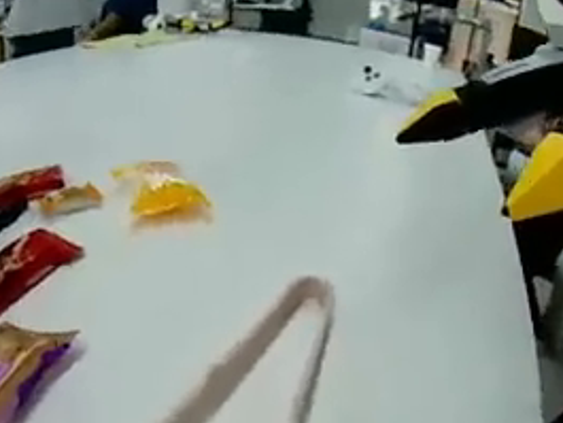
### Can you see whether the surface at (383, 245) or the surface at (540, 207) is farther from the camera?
The surface at (383, 245)

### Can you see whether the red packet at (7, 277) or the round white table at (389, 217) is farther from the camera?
The round white table

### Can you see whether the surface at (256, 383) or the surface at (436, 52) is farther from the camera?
The surface at (436, 52)

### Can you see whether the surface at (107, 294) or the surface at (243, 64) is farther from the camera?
The surface at (243, 64)

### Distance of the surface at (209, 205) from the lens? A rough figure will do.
About 287 millimetres

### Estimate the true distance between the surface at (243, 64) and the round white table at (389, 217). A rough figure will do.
About 671 millimetres

